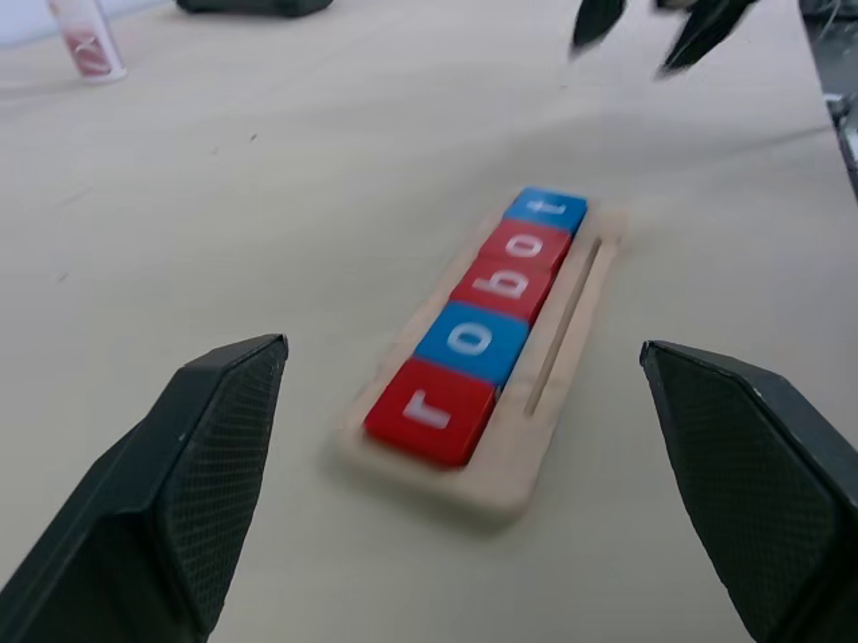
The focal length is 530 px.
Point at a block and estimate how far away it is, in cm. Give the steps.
Location: (431, 414)
Opposite edges: (383, 392), (481, 432)
Size in the image = sqrt((481 - 383)**2 + (432 - 392)**2) = 106 px
True size ~ 3.0 cm
Distance = focal length * true size / size in the image = 530 * 3.0 / 106 = 15.0 cm
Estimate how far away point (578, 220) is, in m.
0.226
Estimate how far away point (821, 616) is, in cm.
6.0
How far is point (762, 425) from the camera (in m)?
0.067
